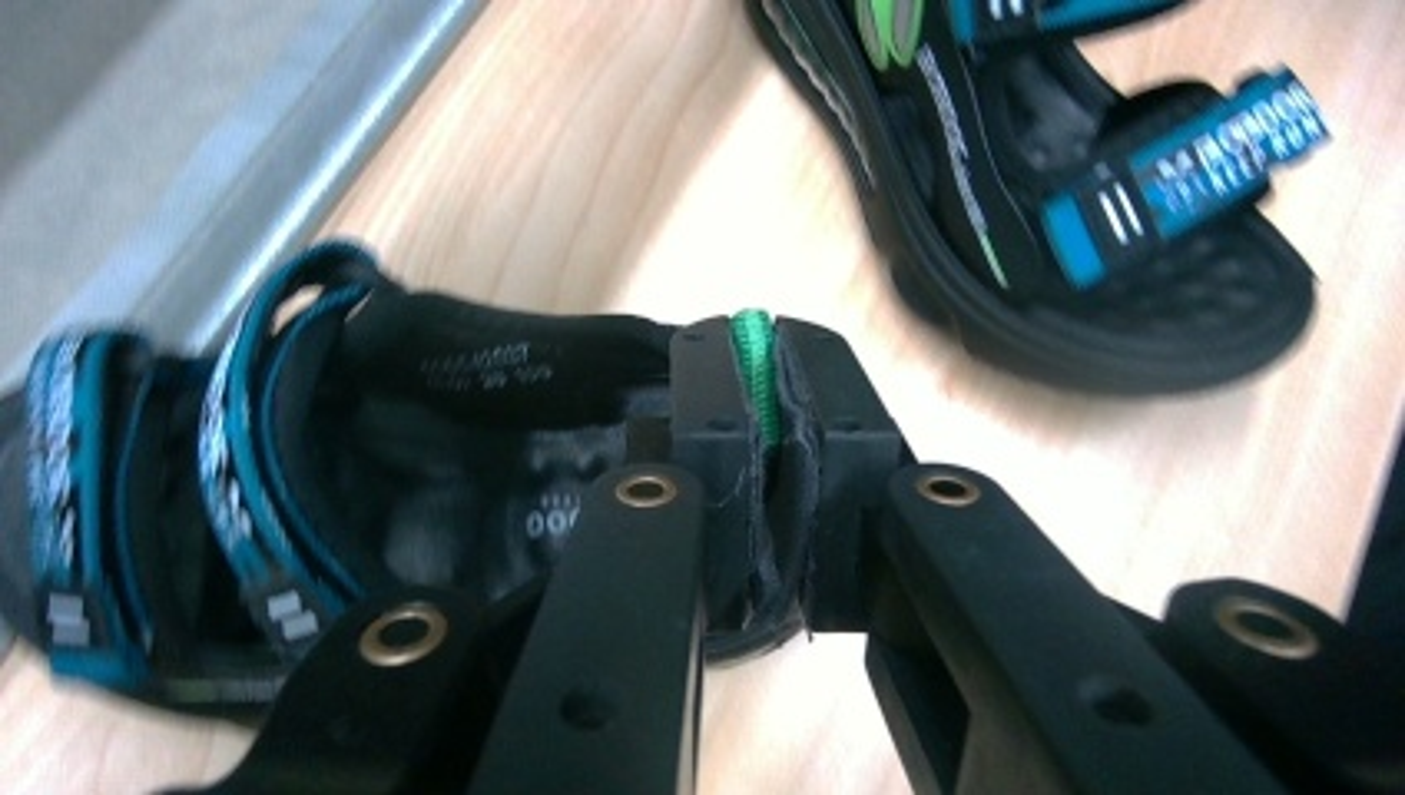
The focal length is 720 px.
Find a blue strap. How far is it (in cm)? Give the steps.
Position in the image: (1158, 190)
Edges: (1054, 249), (1314, 103)
Span in pixels = √((1314 − 1054)² + (249 − 103)²) = 298 px
Real span ≈ 6.4 cm
Depth = focal length × real span / span in pixels = 720 × 6.4 / 298 = 15.5 cm
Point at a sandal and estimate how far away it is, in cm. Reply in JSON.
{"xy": [1075, 240], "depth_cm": 15.6}
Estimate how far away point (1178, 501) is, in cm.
19.7
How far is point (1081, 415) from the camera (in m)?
0.201
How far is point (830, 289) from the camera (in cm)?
20.6
